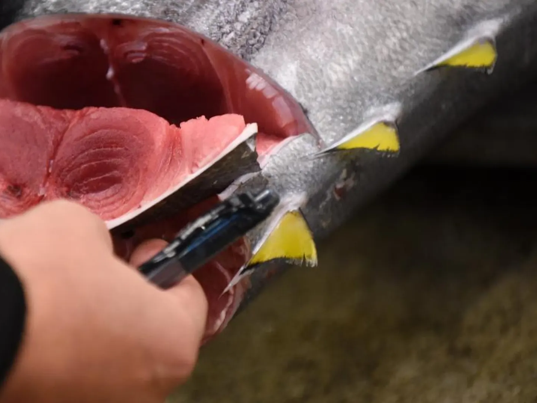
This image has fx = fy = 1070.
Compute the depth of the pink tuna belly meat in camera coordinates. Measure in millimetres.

794 mm

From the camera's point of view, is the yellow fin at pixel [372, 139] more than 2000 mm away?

no

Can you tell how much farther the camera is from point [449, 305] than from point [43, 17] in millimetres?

236 mm

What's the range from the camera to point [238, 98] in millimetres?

839 mm

